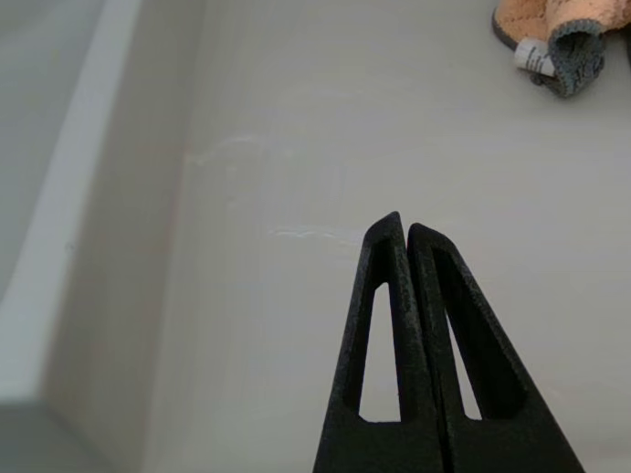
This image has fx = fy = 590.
Of the counter @ 511,205 and point 383,7, which is a longer way from the camera?
A: the counter @ 511,205
B: point 383,7
Answer: B: point 383,7
Estimate the distance between the camera and point 8,403.
A: 8.5 cm
B: 4.8 cm
C: 15.2 cm
Answer: C: 15.2 cm
From where this photo was taken, how far away is point 30,185?
A: 30.4 cm
B: 14.0 cm
Answer: A: 30.4 cm
How far off is point 323,16 from whoever took this picture?
A: 154.4 cm
B: 92.4 cm
C: 33.1 cm
D: 55.3 cm
Answer: C: 33.1 cm
How far is point 1,419 from me, looking through this camera?
A: 8.3 cm
B: 15.8 cm
Answer: B: 15.8 cm
How far does the camera sit from point 310,160?
A: 12.4 cm
B: 26.2 cm
C: 5.9 cm
Answer: B: 26.2 cm
